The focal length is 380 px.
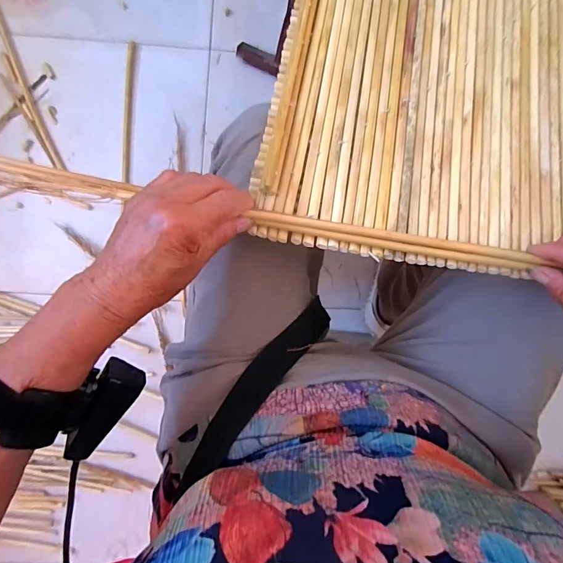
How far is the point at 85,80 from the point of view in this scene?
72.6 cm

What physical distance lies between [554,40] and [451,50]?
0.098 m

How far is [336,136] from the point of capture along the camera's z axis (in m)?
0.326

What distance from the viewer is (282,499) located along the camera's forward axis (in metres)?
0.218

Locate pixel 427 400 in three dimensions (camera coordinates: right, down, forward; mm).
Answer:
(131, 103, 340)

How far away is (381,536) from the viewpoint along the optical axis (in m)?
0.206

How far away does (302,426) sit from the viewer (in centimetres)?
31.1

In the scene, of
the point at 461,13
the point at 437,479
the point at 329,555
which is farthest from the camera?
the point at 461,13

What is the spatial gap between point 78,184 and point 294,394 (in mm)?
246

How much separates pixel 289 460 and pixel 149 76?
72.5 centimetres

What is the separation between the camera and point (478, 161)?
31.4 cm

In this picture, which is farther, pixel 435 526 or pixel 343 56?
pixel 343 56

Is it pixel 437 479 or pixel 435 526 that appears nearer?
pixel 435 526

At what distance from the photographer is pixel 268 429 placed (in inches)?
12.46

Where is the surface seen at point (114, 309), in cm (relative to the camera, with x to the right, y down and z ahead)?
(-10.9, 1.6, 26.5)

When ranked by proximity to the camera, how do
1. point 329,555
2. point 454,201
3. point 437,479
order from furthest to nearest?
point 454,201
point 437,479
point 329,555

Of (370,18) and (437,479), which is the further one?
(370,18)

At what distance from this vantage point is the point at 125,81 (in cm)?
71.7

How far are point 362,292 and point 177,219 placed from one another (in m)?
0.532

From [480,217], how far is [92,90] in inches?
29.33

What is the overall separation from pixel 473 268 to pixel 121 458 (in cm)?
73.5

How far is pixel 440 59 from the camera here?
33.4 centimetres

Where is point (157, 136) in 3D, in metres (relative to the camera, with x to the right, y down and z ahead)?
(-0.232, -0.280, 0.725)
